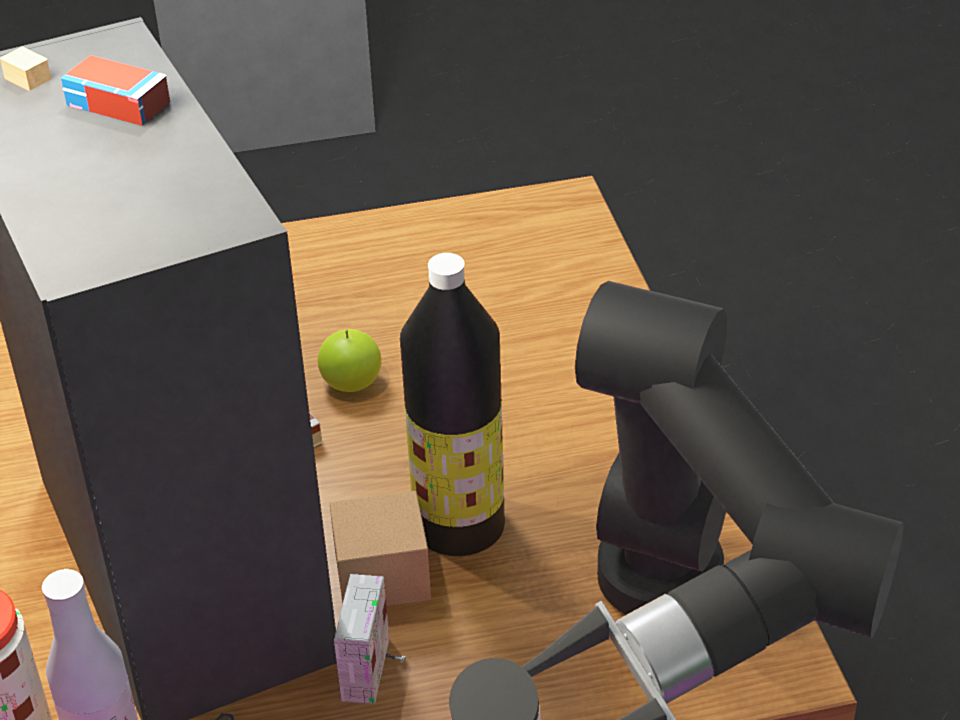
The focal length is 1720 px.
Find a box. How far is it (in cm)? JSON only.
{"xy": [116, 90], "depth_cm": 133.2}
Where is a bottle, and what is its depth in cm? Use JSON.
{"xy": [454, 413], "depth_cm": 150.6}
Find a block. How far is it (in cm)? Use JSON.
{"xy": [26, 68], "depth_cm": 137.6}
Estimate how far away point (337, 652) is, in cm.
145.1
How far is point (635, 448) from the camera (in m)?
1.411
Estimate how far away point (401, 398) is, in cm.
179.8
